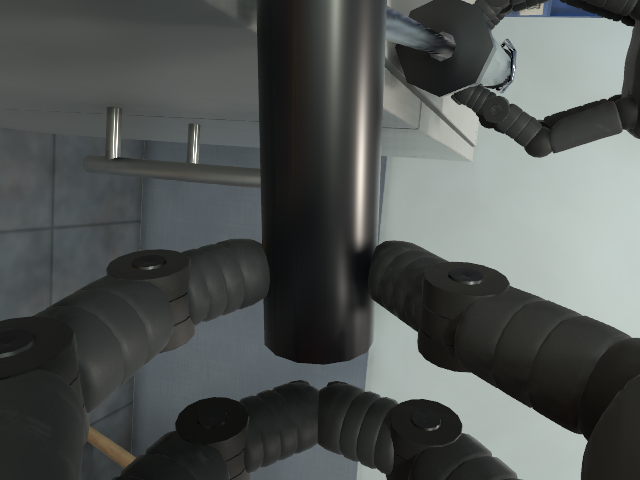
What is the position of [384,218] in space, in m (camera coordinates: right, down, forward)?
(0.133, -0.044, 1.115)

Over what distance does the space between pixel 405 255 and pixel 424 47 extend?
0.10 metres

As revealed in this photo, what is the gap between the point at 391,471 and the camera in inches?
4.78

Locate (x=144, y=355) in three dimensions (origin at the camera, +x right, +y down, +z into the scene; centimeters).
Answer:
(-3.1, 2.0, 9.5)

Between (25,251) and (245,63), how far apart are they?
1008 mm

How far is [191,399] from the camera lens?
131.7 centimetres

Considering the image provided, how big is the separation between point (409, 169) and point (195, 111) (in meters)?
0.80

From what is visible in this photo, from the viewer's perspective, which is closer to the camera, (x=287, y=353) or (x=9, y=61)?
(x=287, y=353)

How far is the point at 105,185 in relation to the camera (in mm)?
1199

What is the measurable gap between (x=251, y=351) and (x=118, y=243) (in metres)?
0.40

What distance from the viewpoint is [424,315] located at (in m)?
0.10

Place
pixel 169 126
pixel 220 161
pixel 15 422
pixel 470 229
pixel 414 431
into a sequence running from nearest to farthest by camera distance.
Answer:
pixel 15 422, pixel 414 431, pixel 169 126, pixel 470 229, pixel 220 161

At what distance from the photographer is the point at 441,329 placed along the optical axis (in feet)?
0.33

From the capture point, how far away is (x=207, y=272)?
11.1 cm

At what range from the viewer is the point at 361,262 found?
0.12 meters

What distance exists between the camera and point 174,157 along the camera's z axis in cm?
127.6

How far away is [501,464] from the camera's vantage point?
10.9cm

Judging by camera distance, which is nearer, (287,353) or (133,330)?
(133,330)

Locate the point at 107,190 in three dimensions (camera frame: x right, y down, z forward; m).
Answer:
(-0.474, -0.110, 1.206)

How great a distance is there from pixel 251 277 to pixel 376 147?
3.9 centimetres

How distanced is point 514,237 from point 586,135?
0.74 metres

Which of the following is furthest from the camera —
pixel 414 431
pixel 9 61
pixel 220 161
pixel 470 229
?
pixel 220 161
